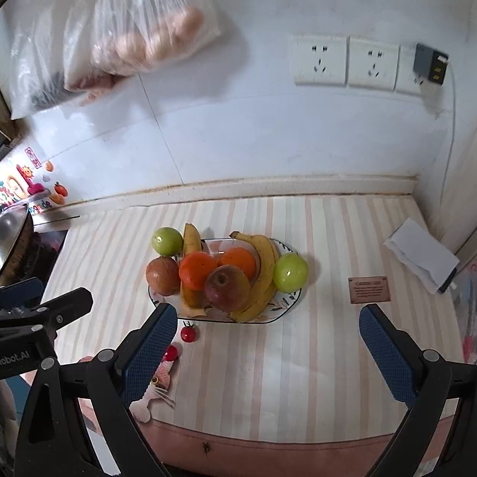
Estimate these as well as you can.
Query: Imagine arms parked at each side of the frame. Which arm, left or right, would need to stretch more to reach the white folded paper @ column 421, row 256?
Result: left
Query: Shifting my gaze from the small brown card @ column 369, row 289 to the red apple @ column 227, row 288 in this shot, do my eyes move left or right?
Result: left
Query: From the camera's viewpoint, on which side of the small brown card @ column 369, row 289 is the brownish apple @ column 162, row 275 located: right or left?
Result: left
